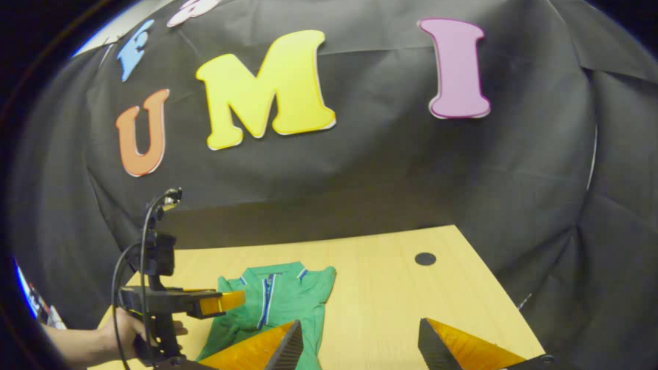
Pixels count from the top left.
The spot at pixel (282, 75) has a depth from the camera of 0.504 meters.
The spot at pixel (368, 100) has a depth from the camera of 0.497 meters.
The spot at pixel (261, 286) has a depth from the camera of 0.501 meters.
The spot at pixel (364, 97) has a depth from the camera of 0.497 meters.
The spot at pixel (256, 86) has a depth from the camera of 0.519 meters.
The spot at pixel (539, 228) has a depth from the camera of 0.502 meters.
